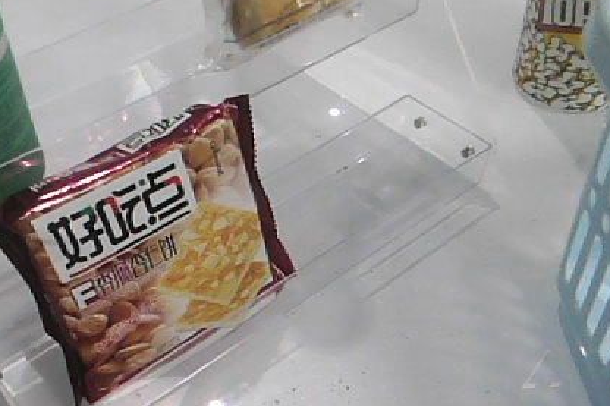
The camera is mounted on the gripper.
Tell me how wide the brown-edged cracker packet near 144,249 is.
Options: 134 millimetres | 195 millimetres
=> 134 millimetres
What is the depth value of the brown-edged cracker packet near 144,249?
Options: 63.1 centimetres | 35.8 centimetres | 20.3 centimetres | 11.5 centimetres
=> 35.8 centimetres
